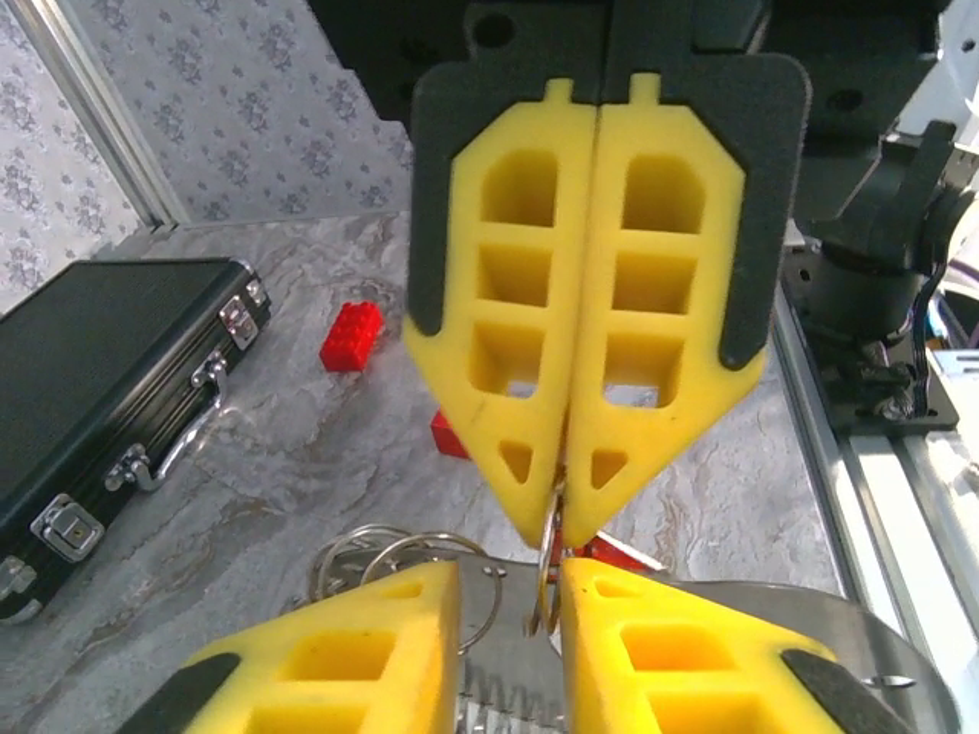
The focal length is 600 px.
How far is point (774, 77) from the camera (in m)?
0.07
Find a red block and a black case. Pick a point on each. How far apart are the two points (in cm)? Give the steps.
Red block: pixel (348, 344), depth ≈ 47.2 cm
Black case: pixel (117, 355), depth ≈ 42.7 cm
Offset across the image ≈ 15.6 cm
Depth offset = 47.2 − 42.7 = 4.5 cm
Total distance = √(offset across the image² + depth offset²) = √(15.6² + 4.5²) = 16.2 cm
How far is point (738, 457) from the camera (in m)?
0.36
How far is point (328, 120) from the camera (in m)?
0.71
